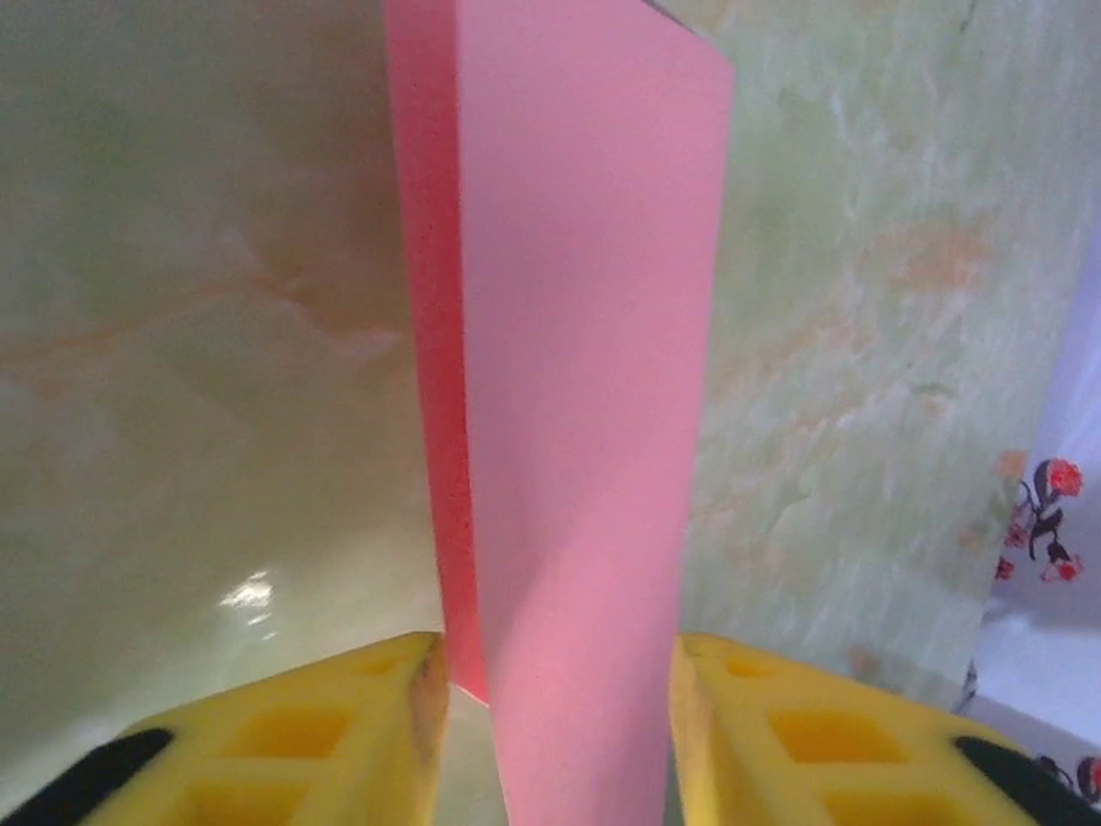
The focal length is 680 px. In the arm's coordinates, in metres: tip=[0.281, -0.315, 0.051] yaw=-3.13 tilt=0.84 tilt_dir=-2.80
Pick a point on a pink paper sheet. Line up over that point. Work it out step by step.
Pink paper sheet: at (594, 107)
Spot straight below the gripper: (410, 541)
Offset right in the image ≈ 0.038 m
Offset up in the image ≈ 0.076 m
Image right, in the arm's axes = (cos(yaw), sin(yaw)) = (cos(-3.13), sin(-3.13)) = (-1.000, -0.012)
Image up, in the arm's axes = (-sin(yaw), cos(yaw)) = (0.012, -1.000)
Move = offset right * image right + offset up * image up = 0.038 * (-1.000, -0.012) + 0.076 * (0.012, -1.000) = (-0.037, -0.076) m
Target = tip + move = (0.281, -0.315) + (-0.037, -0.076) = (0.244, -0.391) m
Length of the move = sqrt((-0.037)^2 + (-0.076)^2) = 0.085 m
Lined up before the move (within 0.02 m)? 0.085 >= 0.02, so no
